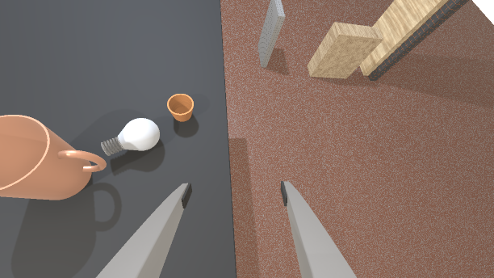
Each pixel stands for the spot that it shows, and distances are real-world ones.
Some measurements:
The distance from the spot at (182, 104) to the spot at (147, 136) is 108 millimeters.
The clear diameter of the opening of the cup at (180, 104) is 43 millimeters.
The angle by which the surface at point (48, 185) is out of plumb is 4°.
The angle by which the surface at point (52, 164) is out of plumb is 4°.
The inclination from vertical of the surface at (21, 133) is 4°.
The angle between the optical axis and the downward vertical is 26°.
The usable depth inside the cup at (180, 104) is 35 millimeters.
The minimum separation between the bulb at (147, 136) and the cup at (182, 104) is 34 millimeters.
